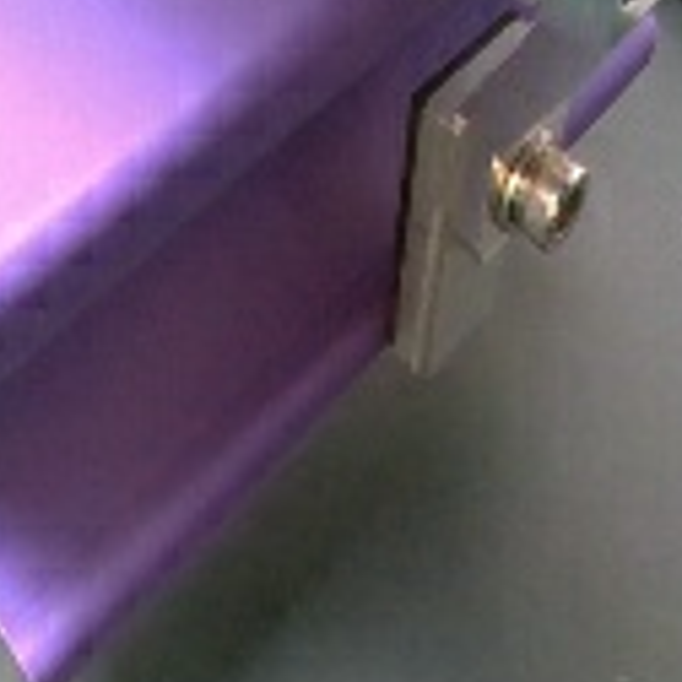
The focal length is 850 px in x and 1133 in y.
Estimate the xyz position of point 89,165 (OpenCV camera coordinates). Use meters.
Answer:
(-0.027, -0.014, 0.090)

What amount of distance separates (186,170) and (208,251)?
2.2cm

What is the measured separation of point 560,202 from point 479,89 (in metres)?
0.02

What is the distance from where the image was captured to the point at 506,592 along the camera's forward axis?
0.18 m

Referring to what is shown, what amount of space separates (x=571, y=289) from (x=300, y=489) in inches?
3.28

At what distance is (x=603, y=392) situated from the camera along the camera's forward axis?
20.6 centimetres

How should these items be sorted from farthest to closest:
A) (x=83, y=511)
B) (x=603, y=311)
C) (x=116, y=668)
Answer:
(x=603, y=311) > (x=116, y=668) > (x=83, y=511)

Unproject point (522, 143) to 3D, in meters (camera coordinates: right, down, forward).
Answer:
(0.028, -0.023, 0.133)

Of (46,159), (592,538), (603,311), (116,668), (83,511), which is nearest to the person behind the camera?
(46,159)

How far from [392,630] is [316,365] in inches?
2.11

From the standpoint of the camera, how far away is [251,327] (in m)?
0.13

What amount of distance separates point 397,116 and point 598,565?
9.2cm

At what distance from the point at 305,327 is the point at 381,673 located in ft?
0.20

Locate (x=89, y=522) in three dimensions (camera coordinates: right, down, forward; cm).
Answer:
(-3.6, 2.0, 12.0)

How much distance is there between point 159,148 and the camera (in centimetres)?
9.3

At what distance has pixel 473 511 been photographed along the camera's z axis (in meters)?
0.19

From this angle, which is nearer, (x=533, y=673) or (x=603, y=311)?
(x=533, y=673)

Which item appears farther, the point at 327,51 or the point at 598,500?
the point at 598,500

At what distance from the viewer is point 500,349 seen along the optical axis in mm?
211

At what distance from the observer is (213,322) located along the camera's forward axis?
0.12 m

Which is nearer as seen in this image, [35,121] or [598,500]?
[35,121]

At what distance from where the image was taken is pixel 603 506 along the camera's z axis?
0.19m

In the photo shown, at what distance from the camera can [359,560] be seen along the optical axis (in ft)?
0.59
